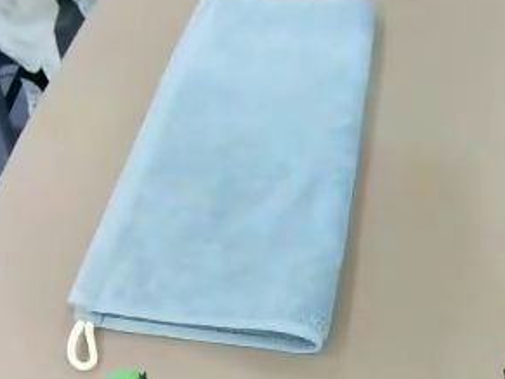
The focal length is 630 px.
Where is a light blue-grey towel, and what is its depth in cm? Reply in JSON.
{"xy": [217, 244], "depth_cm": 42.9}
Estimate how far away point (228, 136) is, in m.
0.49
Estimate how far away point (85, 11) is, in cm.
136.0
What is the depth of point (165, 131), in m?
0.49
